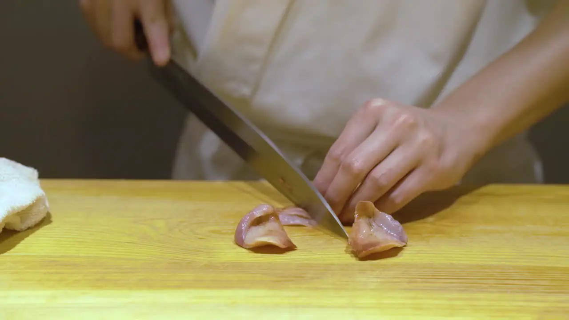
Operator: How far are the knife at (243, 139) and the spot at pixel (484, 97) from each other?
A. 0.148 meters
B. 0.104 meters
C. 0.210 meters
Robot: C.
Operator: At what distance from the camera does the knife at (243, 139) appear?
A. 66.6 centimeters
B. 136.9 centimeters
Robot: A.
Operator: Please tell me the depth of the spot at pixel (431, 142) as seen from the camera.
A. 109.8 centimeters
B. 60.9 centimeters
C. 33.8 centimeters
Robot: B.
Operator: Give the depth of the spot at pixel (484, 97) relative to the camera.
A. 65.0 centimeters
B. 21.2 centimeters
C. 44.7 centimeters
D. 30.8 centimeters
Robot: A.
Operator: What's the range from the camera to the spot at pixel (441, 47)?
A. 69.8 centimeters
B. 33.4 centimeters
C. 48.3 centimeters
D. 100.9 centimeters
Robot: A.
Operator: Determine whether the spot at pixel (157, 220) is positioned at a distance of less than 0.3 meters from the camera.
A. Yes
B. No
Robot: B.
